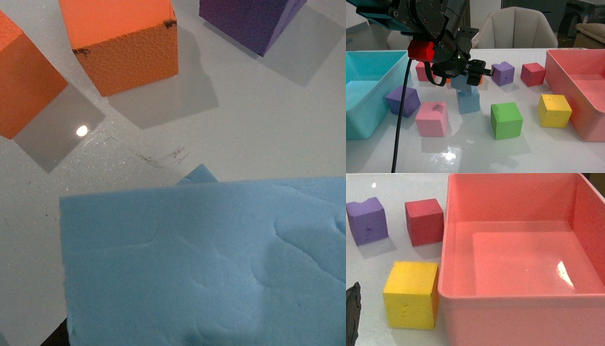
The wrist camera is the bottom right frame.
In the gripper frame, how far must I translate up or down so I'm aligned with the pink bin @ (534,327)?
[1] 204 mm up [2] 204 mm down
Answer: 2
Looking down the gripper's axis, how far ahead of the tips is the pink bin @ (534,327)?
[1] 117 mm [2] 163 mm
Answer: 2
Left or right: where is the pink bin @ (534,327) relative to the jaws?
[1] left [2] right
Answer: 2
